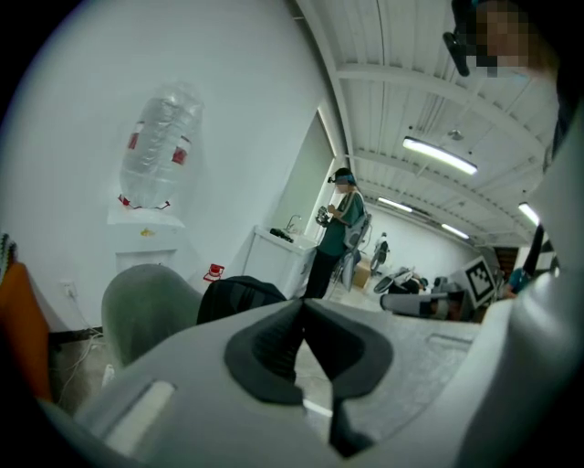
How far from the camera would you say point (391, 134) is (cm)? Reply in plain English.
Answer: Relative to the camera, point (391, 134) sits at a depth of 184.4 centimetres.
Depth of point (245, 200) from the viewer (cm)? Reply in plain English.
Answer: The range from the camera to point (245, 200) is 107.7 centimetres.
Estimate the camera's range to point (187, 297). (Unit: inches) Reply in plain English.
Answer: Point (187, 297) is at a depth of 14.3 inches.
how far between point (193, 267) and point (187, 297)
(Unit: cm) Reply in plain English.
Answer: The segment joining point (193, 267) and point (187, 297) has a length of 61.3 centimetres.
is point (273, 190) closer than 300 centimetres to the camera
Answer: yes
